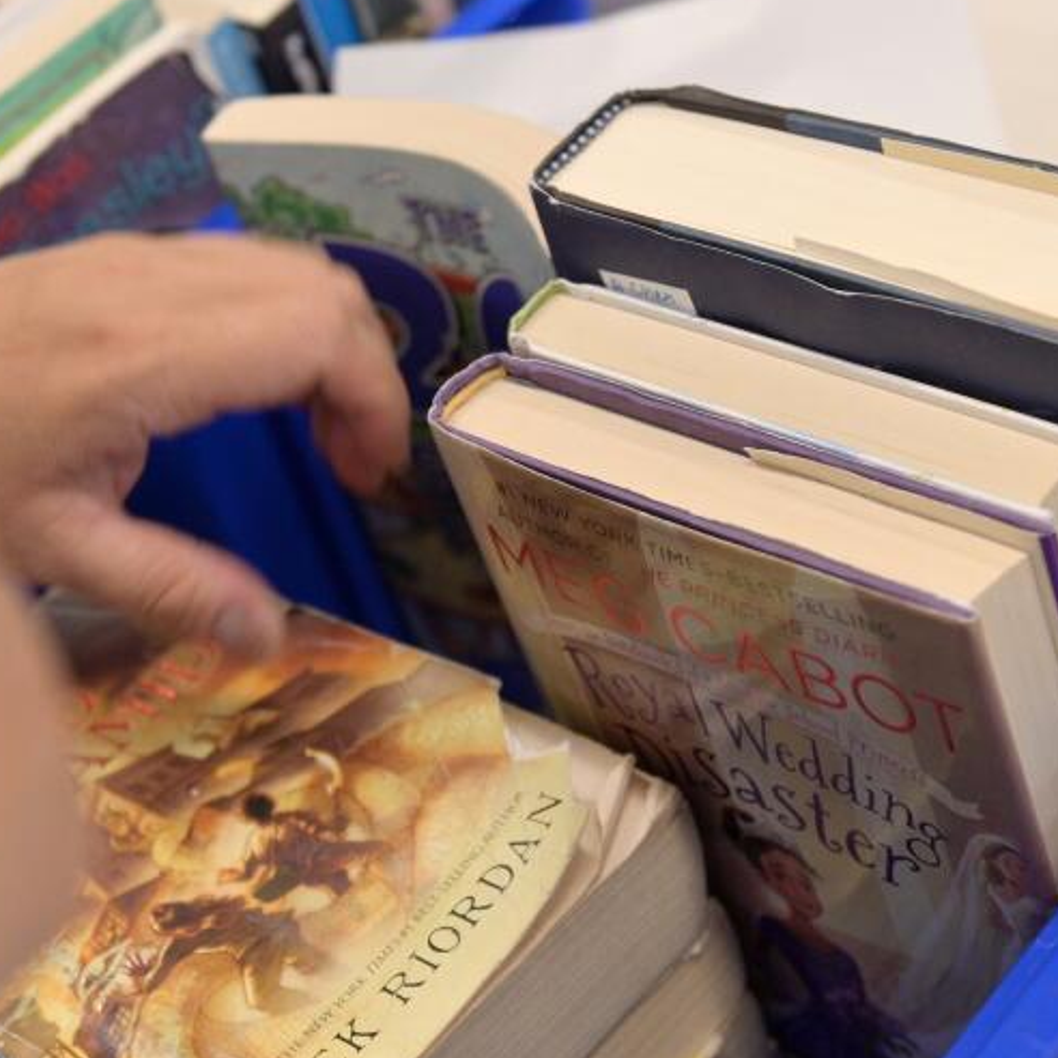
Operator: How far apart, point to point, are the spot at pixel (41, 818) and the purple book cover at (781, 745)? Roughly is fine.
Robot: roughly 25 cm
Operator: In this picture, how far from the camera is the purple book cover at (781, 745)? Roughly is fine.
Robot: roughly 70 cm
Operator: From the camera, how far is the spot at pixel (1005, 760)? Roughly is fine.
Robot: roughly 66 cm
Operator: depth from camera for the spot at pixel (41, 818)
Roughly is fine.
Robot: roughly 50 cm
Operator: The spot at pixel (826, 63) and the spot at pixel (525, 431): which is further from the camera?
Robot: the spot at pixel (826, 63)
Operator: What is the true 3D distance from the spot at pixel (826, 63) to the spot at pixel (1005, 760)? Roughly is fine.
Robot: roughly 29 cm
